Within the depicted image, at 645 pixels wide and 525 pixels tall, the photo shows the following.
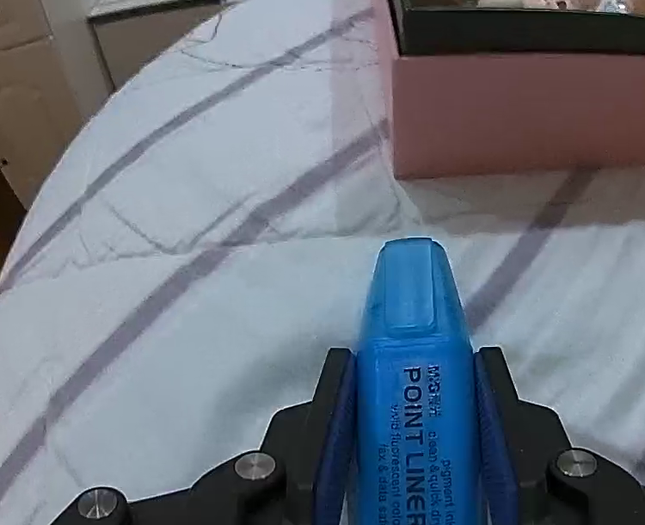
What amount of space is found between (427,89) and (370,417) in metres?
0.09

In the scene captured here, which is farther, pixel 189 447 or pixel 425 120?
pixel 425 120

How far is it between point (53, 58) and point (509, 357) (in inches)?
39.12

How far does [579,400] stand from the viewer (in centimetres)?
11.3

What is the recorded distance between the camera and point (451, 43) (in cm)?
13.0

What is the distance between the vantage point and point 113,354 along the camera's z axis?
0.13m

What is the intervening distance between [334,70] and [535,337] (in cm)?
13.6

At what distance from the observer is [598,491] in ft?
0.21

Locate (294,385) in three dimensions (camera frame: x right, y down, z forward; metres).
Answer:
(-0.007, 0.029, 0.124)

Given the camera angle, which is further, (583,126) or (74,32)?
(74,32)

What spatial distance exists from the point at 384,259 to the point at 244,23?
16.8cm

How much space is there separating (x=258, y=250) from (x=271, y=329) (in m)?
0.03

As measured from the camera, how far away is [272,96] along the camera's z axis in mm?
197

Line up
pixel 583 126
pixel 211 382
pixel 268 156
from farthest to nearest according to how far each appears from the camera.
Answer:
pixel 268 156
pixel 583 126
pixel 211 382

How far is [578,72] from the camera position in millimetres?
132

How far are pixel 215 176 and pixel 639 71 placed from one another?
5.43 inches

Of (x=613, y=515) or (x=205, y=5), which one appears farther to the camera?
(x=205, y=5)

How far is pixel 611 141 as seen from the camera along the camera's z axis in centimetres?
15.1

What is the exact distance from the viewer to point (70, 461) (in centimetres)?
11.5

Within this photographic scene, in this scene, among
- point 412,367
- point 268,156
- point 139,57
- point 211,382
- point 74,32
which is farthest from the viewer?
point 139,57

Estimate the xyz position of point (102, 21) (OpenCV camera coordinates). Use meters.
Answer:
(-0.465, -0.472, 0.934)

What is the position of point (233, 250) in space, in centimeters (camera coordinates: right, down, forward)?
(-2.6, -0.3, 15.1)

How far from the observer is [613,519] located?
0.06 meters
